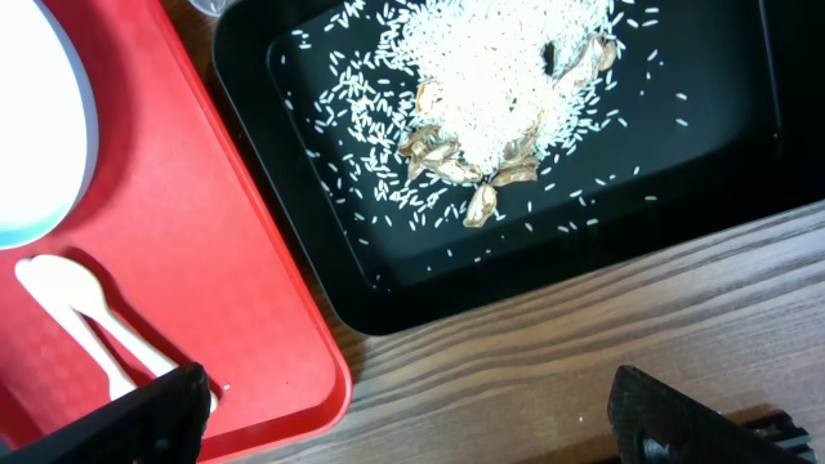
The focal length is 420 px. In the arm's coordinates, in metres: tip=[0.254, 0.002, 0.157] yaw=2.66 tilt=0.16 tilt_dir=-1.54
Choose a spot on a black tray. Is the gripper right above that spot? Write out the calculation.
Black tray: pixel (731, 168)
Where the gripper would land: (432, 212)
Gap right in the picture ≈ 0.162 m
Gap up in the picture ≈ 0.031 m
Picture right, in the arm's axes = (cos(yaw), sin(yaw)) = (cos(2.66), sin(2.66)) = (-0.886, 0.463)
Picture up, in the arm's axes = (-sin(yaw), cos(yaw)) = (-0.463, -0.886)
Move = gap right × picture right + gap up × picture up = 0.162 × (-0.886, 0.463) + 0.031 × (-0.463, -0.886) = (-0.158, 0.048) m
Goal = tip + move = (0.254, 0.002) + (-0.158, 0.048) = (0.096, 0.050) m
Distance to move = √((-0.158)² + 0.048²) = 0.165 m
Lined up (within 0.02 m)? 0.165 ≥ 0.02, so no
